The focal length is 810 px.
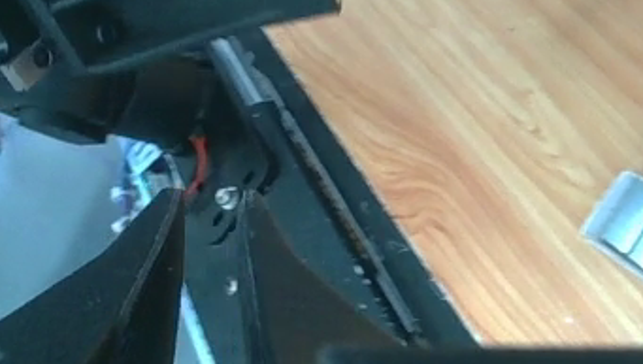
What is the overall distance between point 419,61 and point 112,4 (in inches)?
8.60

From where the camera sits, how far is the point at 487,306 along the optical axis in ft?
1.173

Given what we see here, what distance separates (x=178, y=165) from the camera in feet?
1.759

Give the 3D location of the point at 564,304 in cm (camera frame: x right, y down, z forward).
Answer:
(9.3, 4.7, 33.2)

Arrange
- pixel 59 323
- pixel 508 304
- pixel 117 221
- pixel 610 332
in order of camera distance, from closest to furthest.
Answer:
1. pixel 59 323
2. pixel 610 332
3. pixel 508 304
4. pixel 117 221

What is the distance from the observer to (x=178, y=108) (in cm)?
50.3

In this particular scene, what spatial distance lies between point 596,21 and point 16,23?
23.4 centimetres

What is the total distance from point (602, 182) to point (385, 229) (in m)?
0.115

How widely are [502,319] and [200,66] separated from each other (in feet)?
0.857

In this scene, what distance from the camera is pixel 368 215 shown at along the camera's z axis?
16.52 inches

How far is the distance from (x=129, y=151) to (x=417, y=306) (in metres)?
0.296

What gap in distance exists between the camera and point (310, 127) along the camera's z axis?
464mm

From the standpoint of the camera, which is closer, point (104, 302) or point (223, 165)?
point (104, 302)

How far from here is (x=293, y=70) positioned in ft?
1.582

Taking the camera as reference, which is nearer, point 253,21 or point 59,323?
point 59,323

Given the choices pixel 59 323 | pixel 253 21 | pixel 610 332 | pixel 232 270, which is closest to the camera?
pixel 59 323

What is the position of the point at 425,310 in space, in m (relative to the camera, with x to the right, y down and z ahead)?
(0.046, 0.057, 0.384)

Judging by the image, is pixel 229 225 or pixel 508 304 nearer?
pixel 508 304

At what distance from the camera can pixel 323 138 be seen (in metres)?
0.453

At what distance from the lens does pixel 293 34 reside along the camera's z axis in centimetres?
48.8

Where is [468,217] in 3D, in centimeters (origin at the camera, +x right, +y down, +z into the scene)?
(6.4, 1.5, 37.1)

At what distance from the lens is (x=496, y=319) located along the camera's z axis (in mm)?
352

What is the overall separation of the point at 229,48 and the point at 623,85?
0.887ft
